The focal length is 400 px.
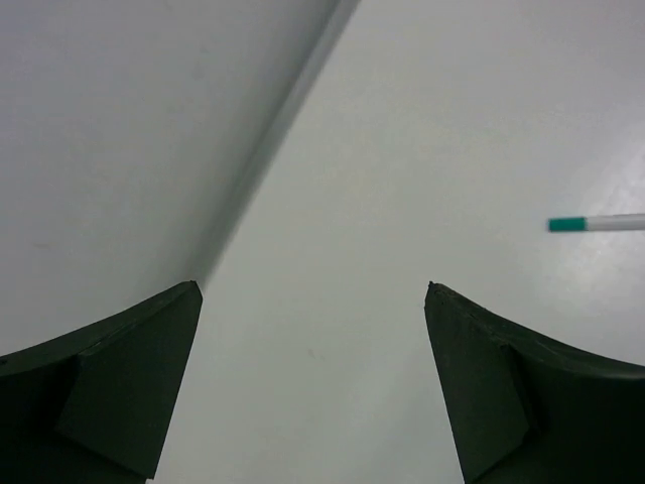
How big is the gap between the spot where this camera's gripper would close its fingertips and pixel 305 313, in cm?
38.0

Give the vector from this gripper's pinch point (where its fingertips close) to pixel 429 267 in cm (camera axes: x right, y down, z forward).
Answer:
(12.1, 0.9, 28.7)

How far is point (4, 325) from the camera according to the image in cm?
49.2

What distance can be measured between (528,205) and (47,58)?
50.5cm

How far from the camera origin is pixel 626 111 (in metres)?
0.359

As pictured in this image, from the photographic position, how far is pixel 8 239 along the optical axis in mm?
449

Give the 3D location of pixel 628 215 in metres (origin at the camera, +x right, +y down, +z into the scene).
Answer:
(0.265, -0.024, 0.343)

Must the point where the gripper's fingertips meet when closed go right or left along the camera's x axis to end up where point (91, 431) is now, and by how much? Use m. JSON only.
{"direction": "left", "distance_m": 0.043}

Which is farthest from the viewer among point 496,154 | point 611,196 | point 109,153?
point 109,153

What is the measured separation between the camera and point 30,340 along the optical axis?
52.3cm

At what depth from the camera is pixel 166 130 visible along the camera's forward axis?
513mm

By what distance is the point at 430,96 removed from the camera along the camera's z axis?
0.475m

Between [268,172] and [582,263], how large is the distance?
1.416ft

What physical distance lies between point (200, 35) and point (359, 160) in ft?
0.823

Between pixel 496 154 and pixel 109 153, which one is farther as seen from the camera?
pixel 109 153

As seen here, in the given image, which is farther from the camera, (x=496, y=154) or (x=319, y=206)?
(x=319, y=206)

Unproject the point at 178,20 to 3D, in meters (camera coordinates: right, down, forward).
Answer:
(-0.173, -0.261, 0.460)

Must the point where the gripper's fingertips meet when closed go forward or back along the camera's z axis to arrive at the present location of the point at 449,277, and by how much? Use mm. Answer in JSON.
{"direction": "forward", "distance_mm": 272}

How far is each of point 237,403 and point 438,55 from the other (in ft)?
1.750

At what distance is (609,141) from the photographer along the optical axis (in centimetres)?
36.2

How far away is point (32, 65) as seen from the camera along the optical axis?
1.278 feet

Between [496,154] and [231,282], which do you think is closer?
[496,154]

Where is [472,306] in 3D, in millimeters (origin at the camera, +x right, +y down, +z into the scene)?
(43, 19, 115)

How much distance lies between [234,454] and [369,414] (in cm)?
22.5

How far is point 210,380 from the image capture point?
59.9 centimetres

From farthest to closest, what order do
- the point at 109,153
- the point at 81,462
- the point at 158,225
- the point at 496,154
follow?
the point at 158,225
the point at 109,153
the point at 496,154
the point at 81,462

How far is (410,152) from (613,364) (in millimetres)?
427
